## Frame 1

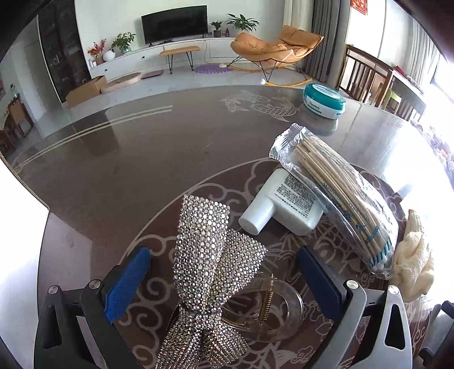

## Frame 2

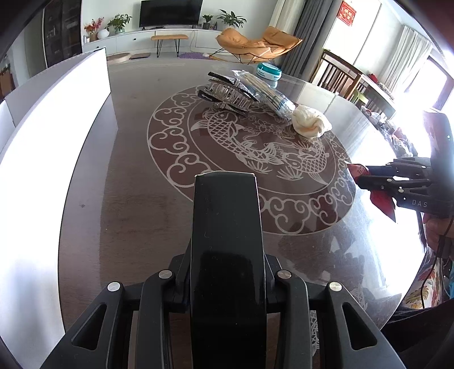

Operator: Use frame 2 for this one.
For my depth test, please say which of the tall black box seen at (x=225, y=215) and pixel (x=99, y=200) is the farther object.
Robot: pixel (x=99, y=200)
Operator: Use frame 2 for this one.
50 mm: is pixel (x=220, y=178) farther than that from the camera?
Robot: yes
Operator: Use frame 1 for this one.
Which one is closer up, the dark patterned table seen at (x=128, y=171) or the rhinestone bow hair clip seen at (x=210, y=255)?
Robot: the rhinestone bow hair clip
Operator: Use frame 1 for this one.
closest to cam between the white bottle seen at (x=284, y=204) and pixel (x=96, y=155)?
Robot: the white bottle seen at (x=284, y=204)
